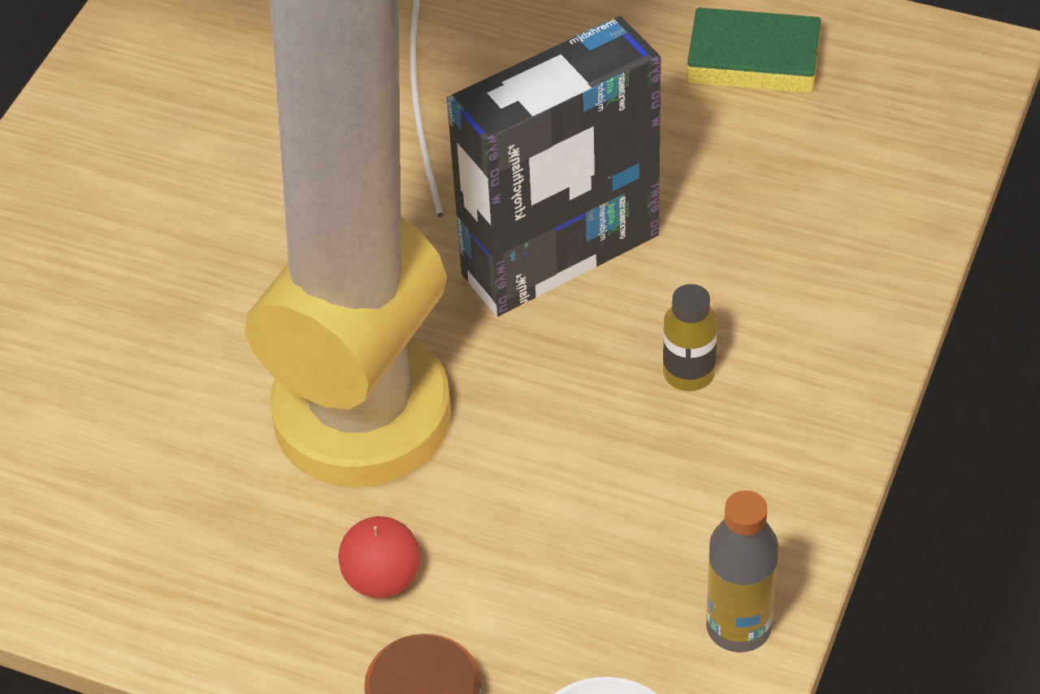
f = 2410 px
Check the photo: how much farther is the surface at (922, 0) than the sponge at pixel (754, 49)?

~1.03 m

Roughly how far is the sponge at pixel (754, 49) from the box at pixel (556, 164) in the actual scene?

~0.33 m

Could you estimate how far the box at pixel (556, 164) is from the camera?

~1.93 m

Depth reading at the bottle at pixel (690, 339)?

~1.91 m

Where along the depth axis is the surface at (755, 23), counting from the camera?

~2.20 m

Hey, which is nearer the camera, the surface at (652, 143) or the surface at (832, 657)?

The surface at (652, 143)

